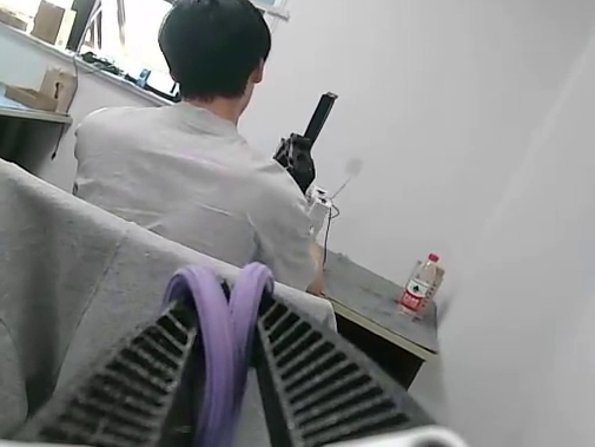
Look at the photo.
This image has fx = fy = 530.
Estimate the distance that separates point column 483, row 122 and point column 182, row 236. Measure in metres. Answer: 1.57 metres
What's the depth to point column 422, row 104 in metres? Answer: 2.06 metres
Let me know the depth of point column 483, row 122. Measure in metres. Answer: 2.01 metres
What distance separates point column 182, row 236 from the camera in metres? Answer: 0.76 metres
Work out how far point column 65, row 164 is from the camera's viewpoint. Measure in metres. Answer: 2.56 metres
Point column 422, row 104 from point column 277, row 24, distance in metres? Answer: 0.68 metres
